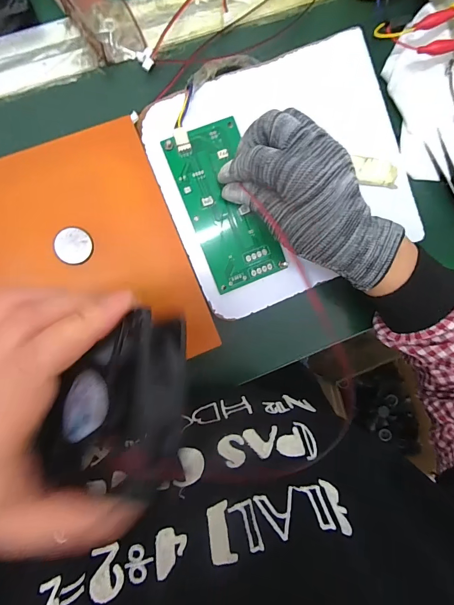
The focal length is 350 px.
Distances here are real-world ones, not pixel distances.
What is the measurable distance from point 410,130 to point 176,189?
225mm

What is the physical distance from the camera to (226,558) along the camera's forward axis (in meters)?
0.19

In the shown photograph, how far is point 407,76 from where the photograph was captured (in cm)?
30.9

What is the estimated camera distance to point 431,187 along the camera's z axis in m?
0.34

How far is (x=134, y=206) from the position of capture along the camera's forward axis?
28.2 cm

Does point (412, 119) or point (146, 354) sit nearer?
point (146, 354)

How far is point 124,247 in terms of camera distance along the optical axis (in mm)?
279

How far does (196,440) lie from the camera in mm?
246

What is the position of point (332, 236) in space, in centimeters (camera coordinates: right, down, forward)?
(7.4, -4.7, 24.2)

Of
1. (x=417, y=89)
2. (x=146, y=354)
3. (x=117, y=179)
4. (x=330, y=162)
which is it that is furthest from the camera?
(x=417, y=89)

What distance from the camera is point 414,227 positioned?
0.32m

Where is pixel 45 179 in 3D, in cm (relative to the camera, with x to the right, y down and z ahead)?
(-14.3, -9.7, 27.4)

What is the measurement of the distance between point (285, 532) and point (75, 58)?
37.6cm

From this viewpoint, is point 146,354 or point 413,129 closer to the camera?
point 146,354

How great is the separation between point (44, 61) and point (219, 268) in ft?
0.72

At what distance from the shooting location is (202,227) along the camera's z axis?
0.964 feet

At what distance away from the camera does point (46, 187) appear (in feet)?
0.90

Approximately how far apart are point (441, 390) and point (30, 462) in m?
0.33

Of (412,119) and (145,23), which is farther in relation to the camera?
(412,119)

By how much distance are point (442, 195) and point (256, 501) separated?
32.4 centimetres

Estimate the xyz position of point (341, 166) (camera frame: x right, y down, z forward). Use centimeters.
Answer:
(7.7, -9.1, 23.1)

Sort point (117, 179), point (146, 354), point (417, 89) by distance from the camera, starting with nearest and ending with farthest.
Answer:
point (146, 354) < point (117, 179) < point (417, 89)

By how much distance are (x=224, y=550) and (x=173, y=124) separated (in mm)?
301
